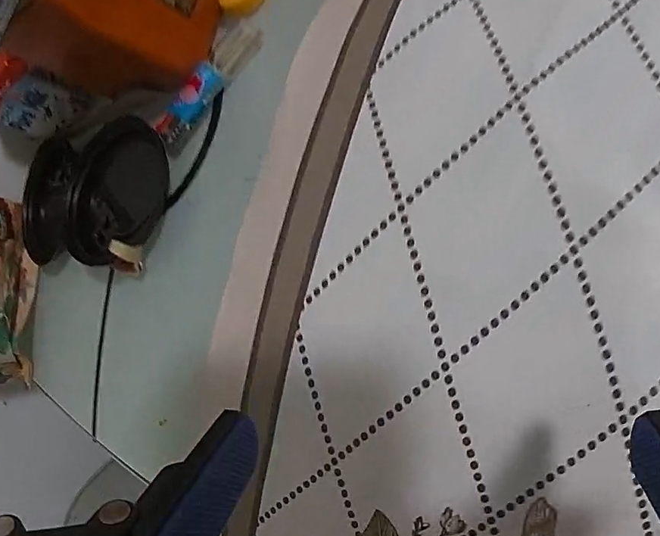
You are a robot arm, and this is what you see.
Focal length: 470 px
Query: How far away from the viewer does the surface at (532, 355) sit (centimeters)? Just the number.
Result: 15.2
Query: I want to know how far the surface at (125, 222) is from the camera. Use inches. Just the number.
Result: 10.2
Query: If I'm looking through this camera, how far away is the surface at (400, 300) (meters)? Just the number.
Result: 0.178
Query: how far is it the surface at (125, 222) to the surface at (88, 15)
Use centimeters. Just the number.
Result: 12.0
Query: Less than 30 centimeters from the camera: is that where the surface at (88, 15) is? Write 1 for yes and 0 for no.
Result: 1
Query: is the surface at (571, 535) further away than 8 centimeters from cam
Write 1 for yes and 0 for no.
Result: 1
